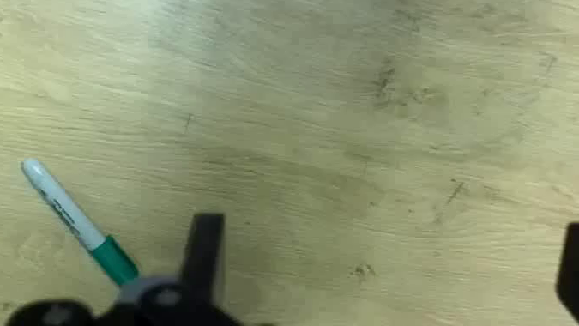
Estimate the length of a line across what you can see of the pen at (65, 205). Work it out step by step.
Real size ~ 13.0 cm
Edges: (25, 159), (131, 281)
Apparent size = sqrt((131 - 25)**2 + (281 - 159)**2) = 162 px
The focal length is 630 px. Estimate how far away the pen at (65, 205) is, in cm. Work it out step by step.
Distance from the camera = focal length * real size / apparent size = 630 * 13.0 / 162 = 50.6 cm
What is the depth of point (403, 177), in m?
0.546
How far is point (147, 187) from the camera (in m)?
0.520
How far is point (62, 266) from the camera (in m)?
0.528
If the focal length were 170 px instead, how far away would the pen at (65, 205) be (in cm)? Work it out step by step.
Distance from the camera = focal length * real size / apparent size = 170 * 13.0 / 162 = 13.6 cm
